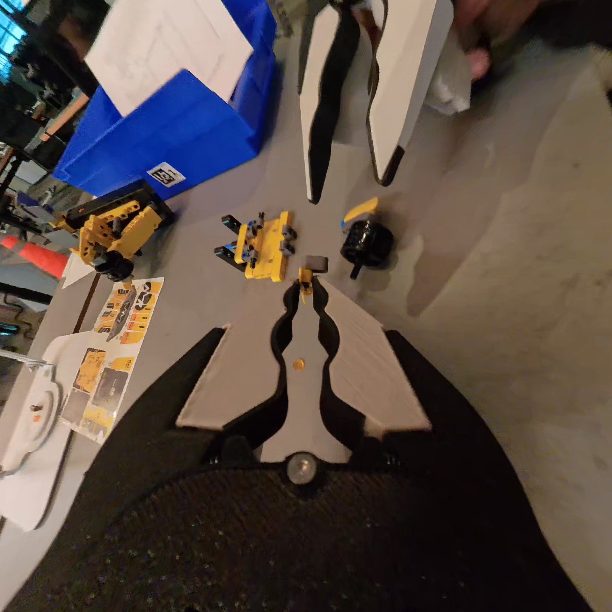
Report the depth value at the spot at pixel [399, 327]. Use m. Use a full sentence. The estimated depth of the spot at pixel [399, 327] from the camera is 0.162 m.
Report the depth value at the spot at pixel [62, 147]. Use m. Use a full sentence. The estimated depth of the spot at pixel [62, 147] from the camera is 2.844 m.
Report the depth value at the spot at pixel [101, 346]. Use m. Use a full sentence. The estimated depth of the spot at pixel [101, 346] from the camera is 0.334 m.
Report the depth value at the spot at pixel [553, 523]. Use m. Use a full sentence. The estimated depth of the spot at pixel [553, 523] from the camera is 0.105 m.
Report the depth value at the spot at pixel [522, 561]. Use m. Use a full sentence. The estimated depth of the spot at pixel [522, 561] from the camera is 0.041 m.
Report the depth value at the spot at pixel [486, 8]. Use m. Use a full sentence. The estimated depth of the spot at pixel [486, 8] from the camera is 0.141 m.
